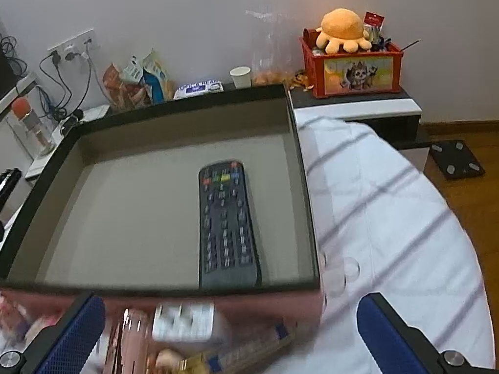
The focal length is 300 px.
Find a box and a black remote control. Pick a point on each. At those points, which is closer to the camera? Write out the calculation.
Box: pixel (363, 72), depth ≈ 85.6 cm
Black remote control: pixel (228, 253), depth ≈ 22.4 cm
Depths: 22.4 < 85.6
Closer: black remote control
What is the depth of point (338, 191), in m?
0.264
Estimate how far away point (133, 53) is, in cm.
103.8
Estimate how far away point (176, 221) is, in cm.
28.1
